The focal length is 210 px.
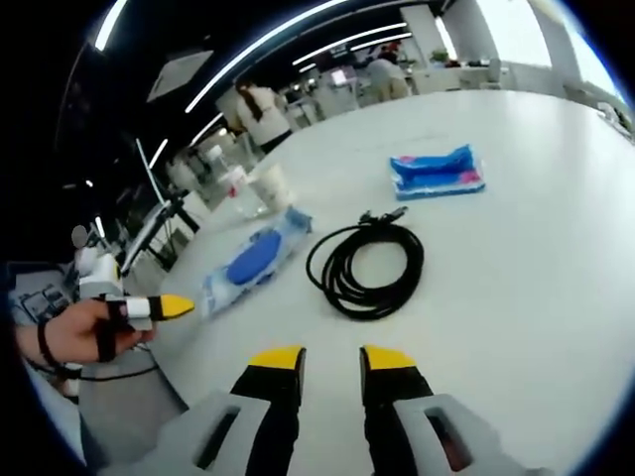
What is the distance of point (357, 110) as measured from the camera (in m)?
0.859

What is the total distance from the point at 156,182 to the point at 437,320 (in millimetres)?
723

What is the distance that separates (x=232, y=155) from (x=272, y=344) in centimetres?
441.4

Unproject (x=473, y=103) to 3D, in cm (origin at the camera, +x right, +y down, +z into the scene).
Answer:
(46.8, -45.5, 42.3)

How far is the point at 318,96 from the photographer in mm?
2842

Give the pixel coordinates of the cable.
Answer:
(367,271)

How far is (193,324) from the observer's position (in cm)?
27.7

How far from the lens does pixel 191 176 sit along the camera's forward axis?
3869mm

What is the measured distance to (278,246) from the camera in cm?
29.4

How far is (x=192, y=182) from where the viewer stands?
392.0cm

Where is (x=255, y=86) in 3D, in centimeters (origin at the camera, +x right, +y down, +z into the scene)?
(-69.4, -157.3, 153.3)

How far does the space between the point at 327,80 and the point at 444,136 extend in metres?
3.226

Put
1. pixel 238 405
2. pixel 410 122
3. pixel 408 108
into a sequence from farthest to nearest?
pixel 408 108 > pixel 410 122 > pixel 238 405

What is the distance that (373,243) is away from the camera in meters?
0.231

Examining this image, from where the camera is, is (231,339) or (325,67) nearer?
(231,339)

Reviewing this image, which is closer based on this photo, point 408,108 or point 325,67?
point 408,108

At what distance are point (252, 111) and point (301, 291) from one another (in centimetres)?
207.0

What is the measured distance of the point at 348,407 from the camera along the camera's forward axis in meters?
0.124
